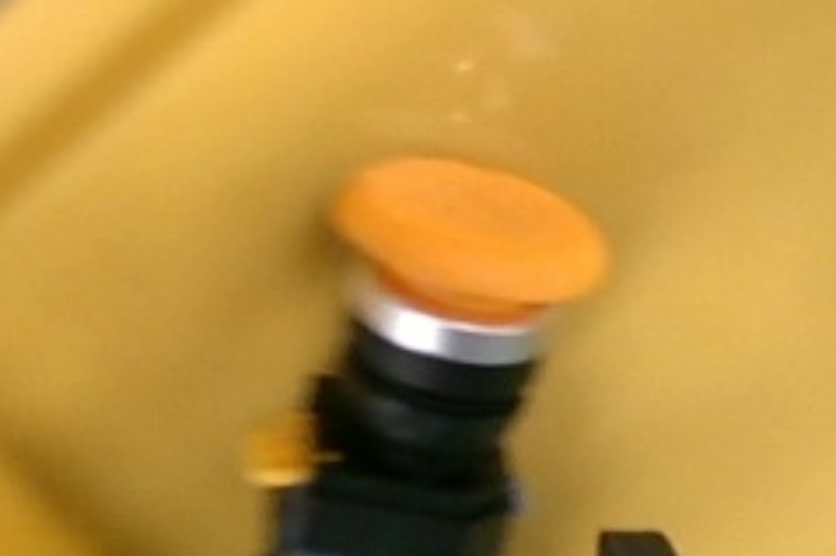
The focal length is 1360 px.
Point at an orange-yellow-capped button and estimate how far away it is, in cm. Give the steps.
Position in the image: (473, 239)
Opposite edges: (333, 208), (604, 276)
Span in the image = sqrt((604 - 333)^2 + (276 - 208)^2) = 279 px
True span ≈ 4.0 cm
Depth = focal length * true span / span in the image = 1360 * 4.0 / 279 = 19.5 cm
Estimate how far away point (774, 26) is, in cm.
20.8
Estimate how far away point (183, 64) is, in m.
0.21
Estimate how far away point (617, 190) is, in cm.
21.5
